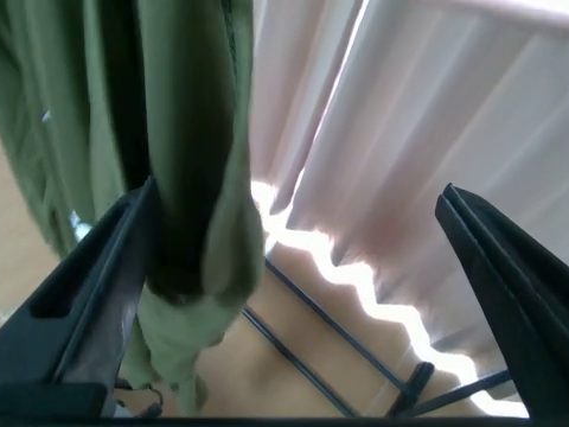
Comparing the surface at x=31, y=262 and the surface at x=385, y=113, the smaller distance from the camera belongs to the surface at x=385, y=113.
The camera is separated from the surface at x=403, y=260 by 42.3 inches.
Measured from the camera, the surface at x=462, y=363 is 41.3 inches away.
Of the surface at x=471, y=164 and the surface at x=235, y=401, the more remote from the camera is the surface at x=235, y=401.
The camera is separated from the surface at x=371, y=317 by 42.5 inches.
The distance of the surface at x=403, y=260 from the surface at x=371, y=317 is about 7.2 inches.
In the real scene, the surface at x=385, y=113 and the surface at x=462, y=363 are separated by 28.1 inches, point to point.
